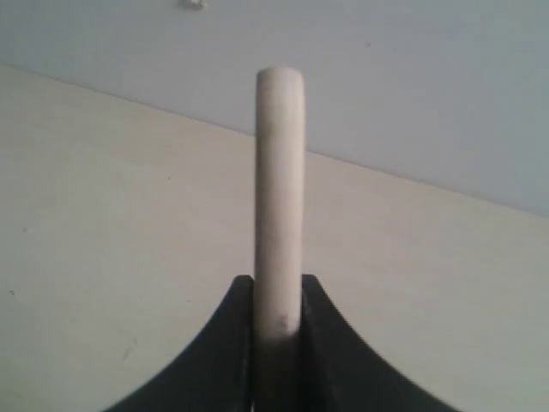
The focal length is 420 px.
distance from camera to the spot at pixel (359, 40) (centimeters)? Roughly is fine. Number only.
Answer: 39
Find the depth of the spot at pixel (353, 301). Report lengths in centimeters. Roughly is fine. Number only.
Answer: 29
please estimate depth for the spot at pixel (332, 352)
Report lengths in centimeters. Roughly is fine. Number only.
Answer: 8
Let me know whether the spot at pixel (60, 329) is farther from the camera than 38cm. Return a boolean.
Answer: False
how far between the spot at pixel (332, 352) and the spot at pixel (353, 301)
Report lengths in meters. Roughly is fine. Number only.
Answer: 0.23
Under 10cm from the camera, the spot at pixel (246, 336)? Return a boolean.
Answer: True
